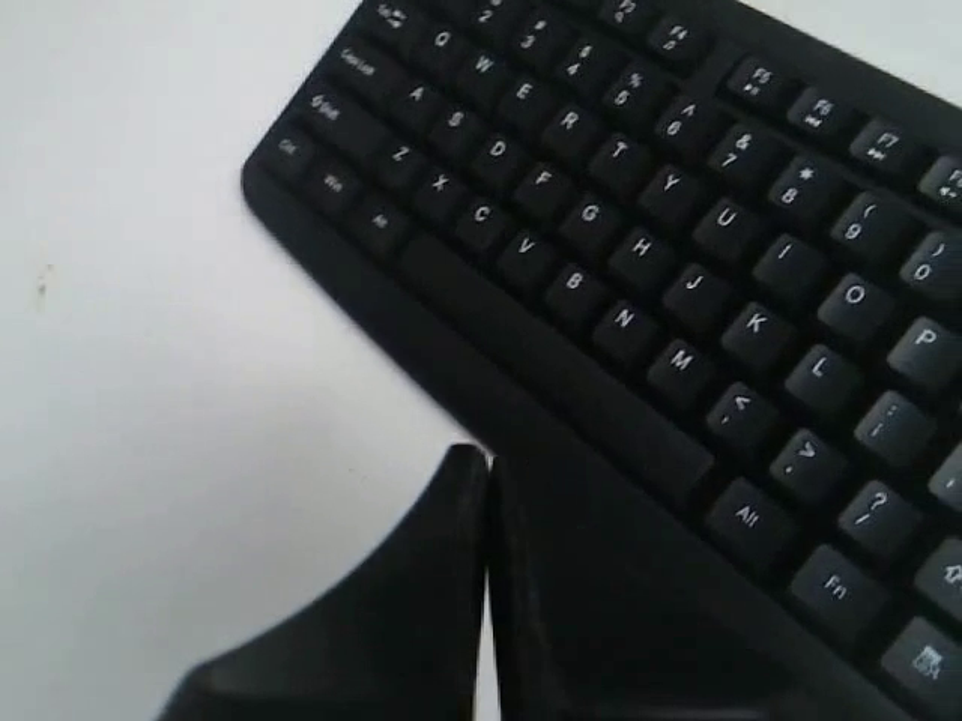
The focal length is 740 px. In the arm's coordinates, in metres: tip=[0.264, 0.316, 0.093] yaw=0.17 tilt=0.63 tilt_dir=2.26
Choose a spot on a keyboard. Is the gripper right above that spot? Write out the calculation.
Keyboard: pixel (650, 233)
Where the gripper would land: (591, 509)
Gap right in the image ≈ 0.017 m
Gap up in the image ≈ 0.077 m
Image right, in the arm's axes = (cos(yaw), sin(yaw)) = (cos(0.17), sin(0.17)) = (0.986, 0.169)
Image up, in the arm's axes = (-sin(yaw), cos(yaw)) = (-0.169, 0.986)
Move = gap right × image right + gap up × image up = 0.017 × (0.986, 0.169) + 0.077 × (-0.169, 0.986) = (0.004, 0.079) m
Goal = tip + move = (0.264, 0.316) + (0.004, 0.079) = (0.268, 0.395) m
Distance to move = √(0.004² + 0.079²) = 0.079 m
Lined up (within 0.02 m)? 0.079 ≥ 0.02, so no
